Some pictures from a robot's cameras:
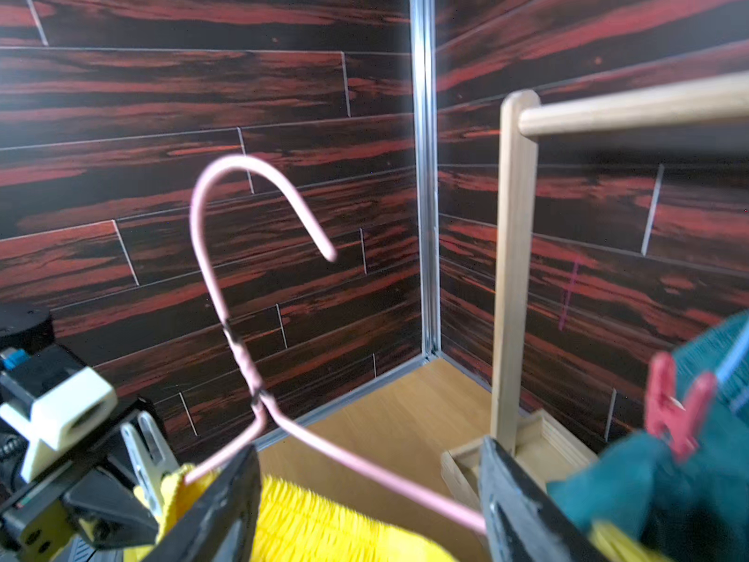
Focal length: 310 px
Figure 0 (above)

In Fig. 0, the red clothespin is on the right.
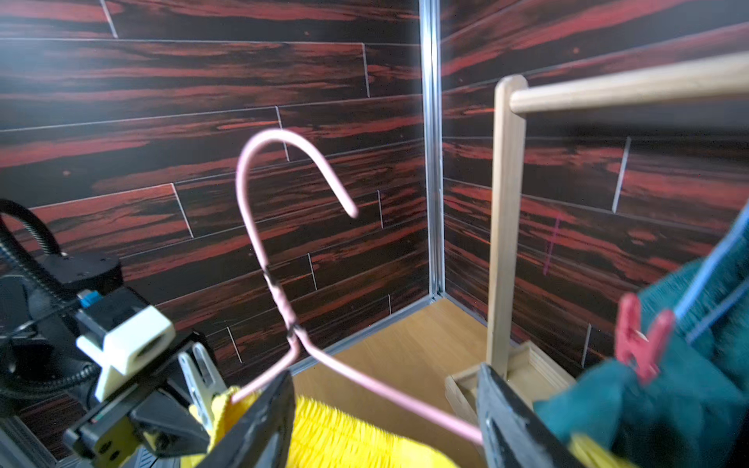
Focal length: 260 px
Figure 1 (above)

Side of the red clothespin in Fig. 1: right.
